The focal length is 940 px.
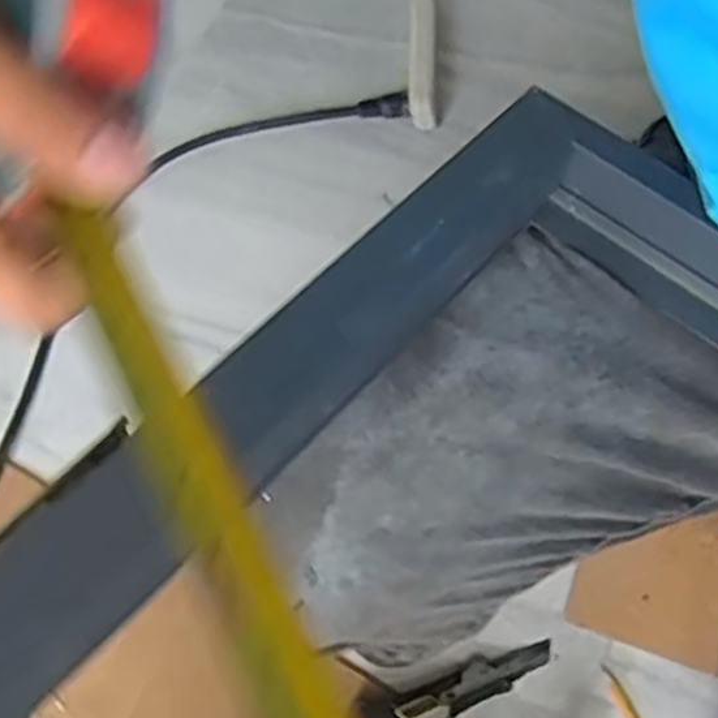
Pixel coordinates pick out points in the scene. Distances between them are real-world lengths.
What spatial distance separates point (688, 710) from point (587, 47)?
2.016 feet

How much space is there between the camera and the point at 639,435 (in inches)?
16.35

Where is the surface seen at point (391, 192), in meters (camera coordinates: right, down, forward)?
(0.032, -0.159, 0.892)

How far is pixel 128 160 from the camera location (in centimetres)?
24.1

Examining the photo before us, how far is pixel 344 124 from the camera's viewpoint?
0.895 metres

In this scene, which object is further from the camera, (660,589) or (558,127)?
(660,589)

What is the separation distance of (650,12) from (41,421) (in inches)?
25.45

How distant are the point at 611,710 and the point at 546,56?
0.604 meters

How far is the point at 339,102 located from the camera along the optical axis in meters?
0.900

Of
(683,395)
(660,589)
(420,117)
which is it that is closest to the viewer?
(683,395)

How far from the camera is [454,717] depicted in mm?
732

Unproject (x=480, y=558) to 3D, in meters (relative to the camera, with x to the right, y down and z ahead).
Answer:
(0.053, 0.087, 0.407)

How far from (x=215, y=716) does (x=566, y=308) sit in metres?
0.517

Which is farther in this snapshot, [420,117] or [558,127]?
[420,117]

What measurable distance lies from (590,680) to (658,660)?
57 millimetres

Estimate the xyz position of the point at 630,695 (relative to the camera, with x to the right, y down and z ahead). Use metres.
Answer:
(0.216, 0.268, 0.736)

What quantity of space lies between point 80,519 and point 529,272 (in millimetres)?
224

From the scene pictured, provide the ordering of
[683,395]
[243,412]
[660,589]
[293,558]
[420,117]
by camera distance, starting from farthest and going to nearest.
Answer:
[420,117], [660,589], [683,395], [293,558], [243,412]

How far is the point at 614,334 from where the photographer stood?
0.415 metres

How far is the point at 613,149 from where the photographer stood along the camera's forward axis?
418 mm

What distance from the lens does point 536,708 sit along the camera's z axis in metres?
0.737

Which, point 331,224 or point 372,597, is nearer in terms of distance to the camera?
point 372,597

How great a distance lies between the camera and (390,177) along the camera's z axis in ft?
2.941
